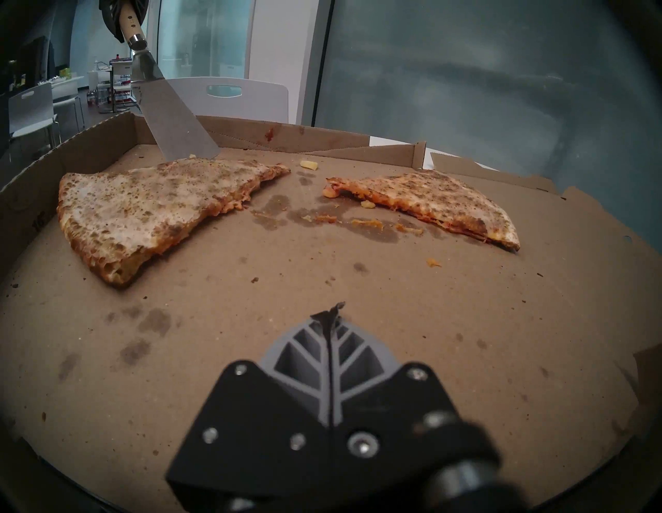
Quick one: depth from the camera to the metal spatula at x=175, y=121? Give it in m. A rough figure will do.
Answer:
0.25
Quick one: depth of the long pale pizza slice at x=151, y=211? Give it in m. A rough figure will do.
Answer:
0.16
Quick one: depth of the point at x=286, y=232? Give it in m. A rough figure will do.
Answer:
0.19
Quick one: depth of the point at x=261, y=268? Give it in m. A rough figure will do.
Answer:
0.15
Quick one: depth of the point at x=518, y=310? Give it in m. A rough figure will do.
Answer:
0.16
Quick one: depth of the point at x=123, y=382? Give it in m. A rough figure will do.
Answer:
0.08
